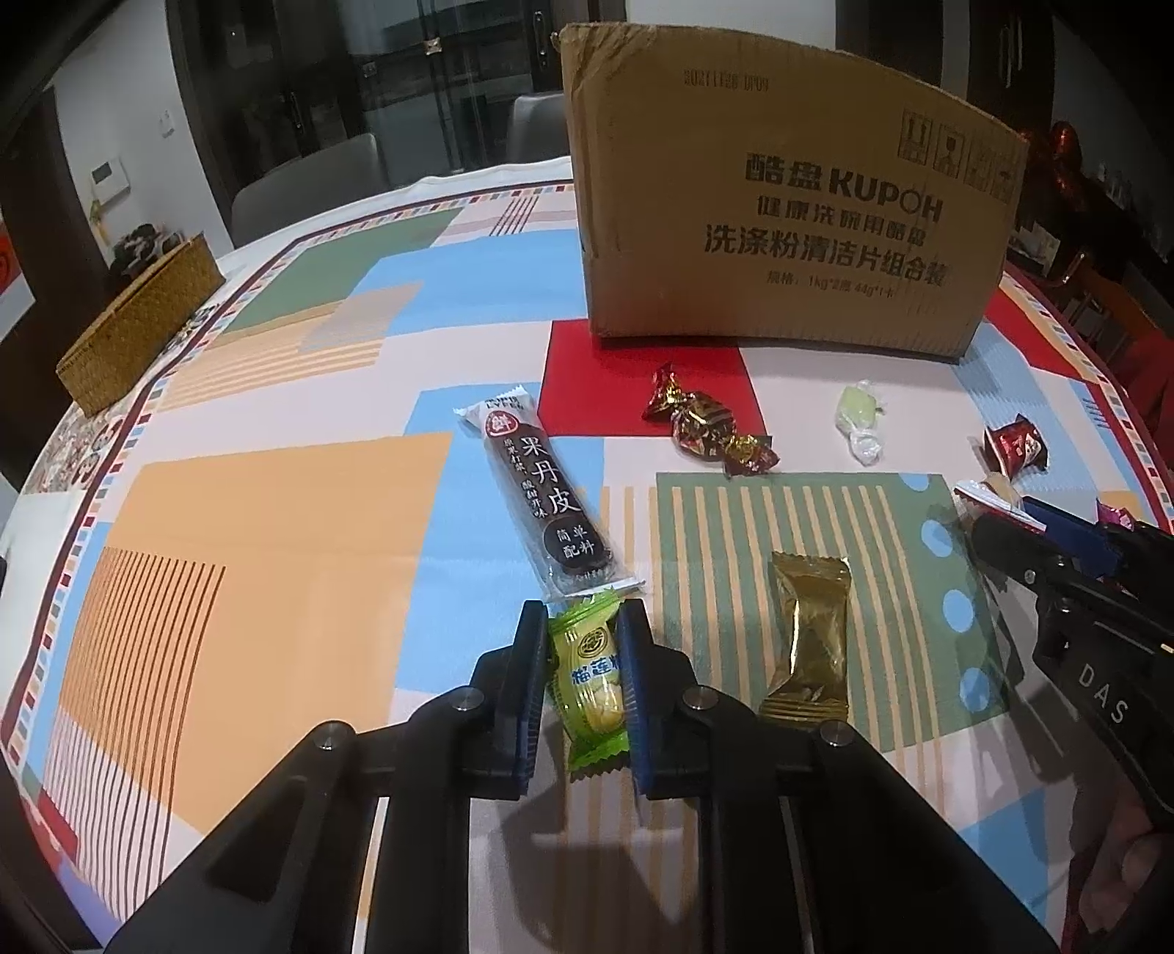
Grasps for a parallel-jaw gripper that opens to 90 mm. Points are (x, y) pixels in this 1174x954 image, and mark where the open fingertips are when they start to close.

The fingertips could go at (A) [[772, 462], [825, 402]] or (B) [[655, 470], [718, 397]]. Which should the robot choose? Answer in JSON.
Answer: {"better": "B", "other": "finger_hits_object"}

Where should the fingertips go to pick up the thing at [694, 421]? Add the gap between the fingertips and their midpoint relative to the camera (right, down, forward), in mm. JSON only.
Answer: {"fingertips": [[657, 470], [735, 405]], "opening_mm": 50, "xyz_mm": [46, -25, 172]}

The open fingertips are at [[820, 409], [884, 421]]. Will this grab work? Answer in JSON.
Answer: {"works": true}

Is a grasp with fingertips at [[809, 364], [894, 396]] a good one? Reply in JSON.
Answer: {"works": false, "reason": "misses"}

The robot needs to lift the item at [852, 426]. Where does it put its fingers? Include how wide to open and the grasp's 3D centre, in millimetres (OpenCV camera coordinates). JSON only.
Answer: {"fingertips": [[789, 407], [914, 438]], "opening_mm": 65, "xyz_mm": [121, -34, 172]}

